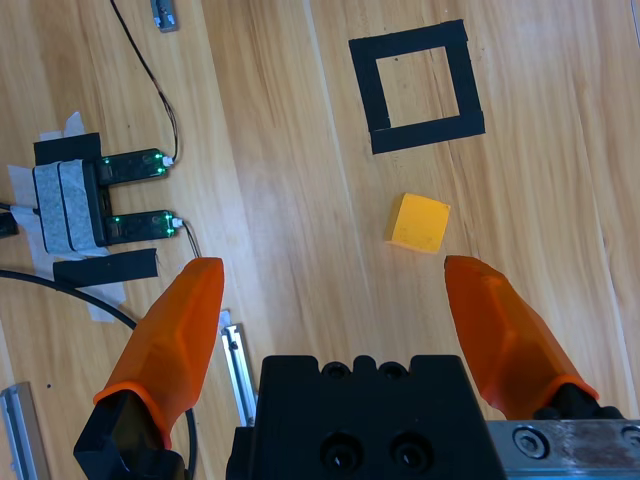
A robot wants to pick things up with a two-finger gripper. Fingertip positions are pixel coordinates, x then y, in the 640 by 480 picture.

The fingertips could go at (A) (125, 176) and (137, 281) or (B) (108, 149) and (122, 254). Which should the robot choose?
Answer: B

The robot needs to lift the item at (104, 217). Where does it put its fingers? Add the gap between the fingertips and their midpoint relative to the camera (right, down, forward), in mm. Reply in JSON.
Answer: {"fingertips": [[106, 149], [123, 253]], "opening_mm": 90, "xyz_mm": [-175, -40, 332]}

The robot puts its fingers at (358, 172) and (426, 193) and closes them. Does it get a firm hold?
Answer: No

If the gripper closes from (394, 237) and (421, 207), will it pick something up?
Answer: No

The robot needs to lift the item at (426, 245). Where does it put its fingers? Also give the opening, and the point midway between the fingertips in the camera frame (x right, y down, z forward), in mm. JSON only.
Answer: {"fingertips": [[376, 215], [444, 235]], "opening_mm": 61, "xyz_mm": [78, -20, 335]}

